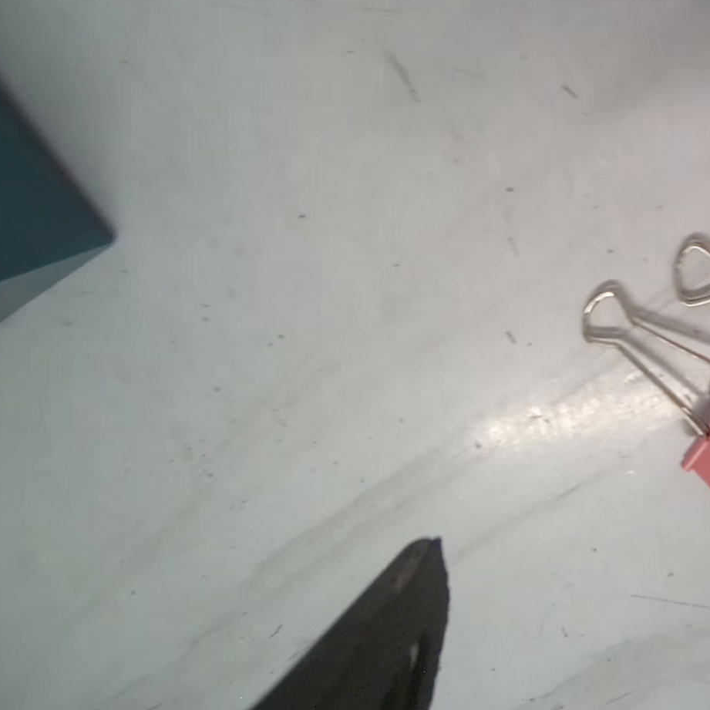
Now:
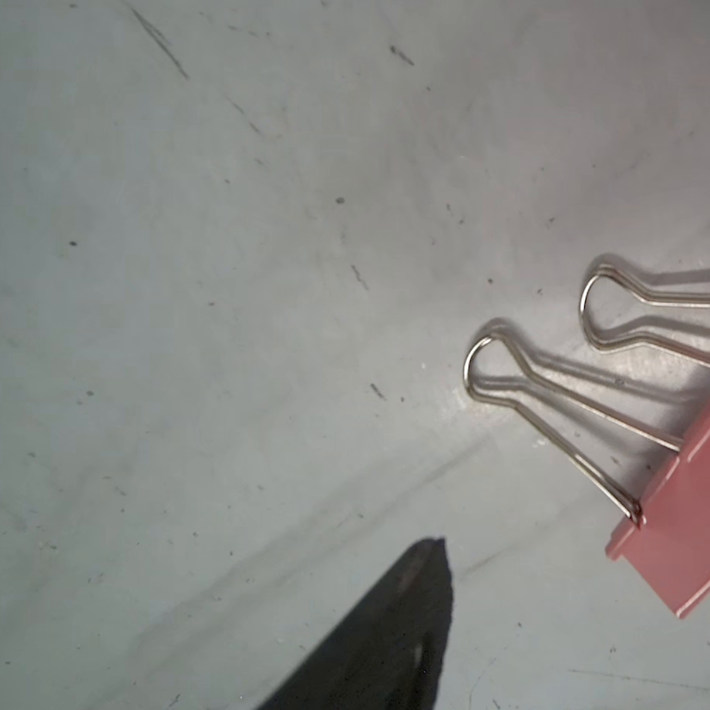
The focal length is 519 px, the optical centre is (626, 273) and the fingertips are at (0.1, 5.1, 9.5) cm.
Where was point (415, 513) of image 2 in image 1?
[524, 443]
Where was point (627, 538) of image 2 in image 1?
[699, 454]
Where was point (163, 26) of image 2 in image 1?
[409, 67]
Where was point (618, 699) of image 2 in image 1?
[671, 625]
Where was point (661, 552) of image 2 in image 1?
out of view
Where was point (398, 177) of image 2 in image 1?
[554, 174]
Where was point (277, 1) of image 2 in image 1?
[492, 54]
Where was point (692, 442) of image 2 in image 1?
out of view
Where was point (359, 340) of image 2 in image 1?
[504, 295]
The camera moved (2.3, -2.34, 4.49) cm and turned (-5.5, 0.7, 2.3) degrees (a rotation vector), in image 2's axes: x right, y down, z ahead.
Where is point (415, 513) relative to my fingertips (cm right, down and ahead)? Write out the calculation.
Match in image 1: (524, 443)
Lens distortion: small
With the camera's turn undone = (524, 443) rotated by (5.5, -0.7, -2.3) degrees = (526, 394)
Shift in y = 394 − 513 = -119 px
Pixels from centre = 394 − 273 = 121 px
Depth = (focal length × move down − pixels from centre × move ahead) / shift = (519 × (-2.34) − 121 × 4.49) / (-119) = (-1214.46 − 543.29) / (-119) = -1757.75 / (-119) = 14.8 cm
Right of the camera ≈ -6.0 cm
Down from the camera ≈ 6.3 cm
From the fingertips = (right, down, depth) − fingertips = (-6.0, 6.3, 14.8) − (0.1, 5.1, 9.5) = (-6.1, 1.2, 5.3) cm
Between the fingers? no
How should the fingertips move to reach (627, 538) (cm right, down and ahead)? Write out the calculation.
Match in image 1: (699, 454)
Lens distortion: small
With the camera's turn undone = (699, 454) rotated by (5.5, -0.7, -2.3) degrees = (697, 397)
Shift in y = 397 − 538 = -141 px
Pixels from centre = 397 − 273 = 124 px
Depth = (focal length × move down − pixels from centre × move ahead) / shift = (519 × (-2.34) − 124 × 4.49) / (-141) = (-1214.46 − 556.76) / (-141) = -1771.22 / (-141) = 12.6 cm
Right of the camera ≈ 0.0 cm
Down from the camera ≈ 6.0 cm
From the fingertips = (right, down, depth) − fingertips = (0.0, 6.0, 12.6) − (0.1, 5.1, 9.5) = (-0.1, 0.9, 3.1) cm
Between the fingers? no
